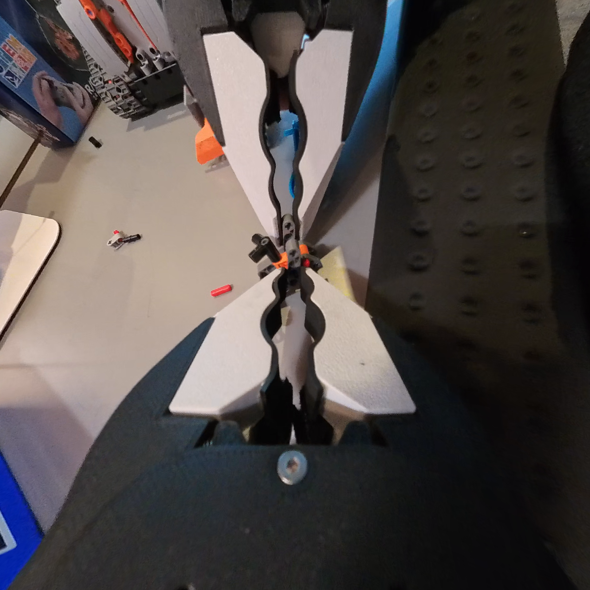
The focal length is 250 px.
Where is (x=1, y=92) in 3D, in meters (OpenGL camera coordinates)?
(-0.323, 0.222, -0.272)

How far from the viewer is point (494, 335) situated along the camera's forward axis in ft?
0.371

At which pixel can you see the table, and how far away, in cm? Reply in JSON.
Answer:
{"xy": [143, 191], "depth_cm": 25.9}

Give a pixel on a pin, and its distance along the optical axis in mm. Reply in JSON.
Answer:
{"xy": [221, 291], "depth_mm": 185}

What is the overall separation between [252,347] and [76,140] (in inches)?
17.45

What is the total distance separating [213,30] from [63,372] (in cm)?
26.4

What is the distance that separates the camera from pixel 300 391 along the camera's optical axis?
14.8cm

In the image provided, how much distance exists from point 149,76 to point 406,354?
36.0cm

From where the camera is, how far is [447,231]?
134 mm

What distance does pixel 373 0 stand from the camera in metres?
0.101

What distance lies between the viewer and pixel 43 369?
220 millimetres

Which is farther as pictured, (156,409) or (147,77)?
(147,77)

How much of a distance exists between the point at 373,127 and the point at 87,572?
25.4 centimetres

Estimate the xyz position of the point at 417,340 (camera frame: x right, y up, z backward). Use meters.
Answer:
(0.061, -0.022, -0.123)

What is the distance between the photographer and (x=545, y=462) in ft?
0.313

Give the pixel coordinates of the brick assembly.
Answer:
[284, 252]

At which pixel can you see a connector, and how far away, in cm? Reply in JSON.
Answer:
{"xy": [123, 240], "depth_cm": 23.7}

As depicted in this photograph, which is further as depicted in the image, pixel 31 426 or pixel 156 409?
pixel 31 426

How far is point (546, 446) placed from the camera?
0.097m

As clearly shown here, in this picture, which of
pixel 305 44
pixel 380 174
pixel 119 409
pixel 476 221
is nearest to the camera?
pixel 119 409

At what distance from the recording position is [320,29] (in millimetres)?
112
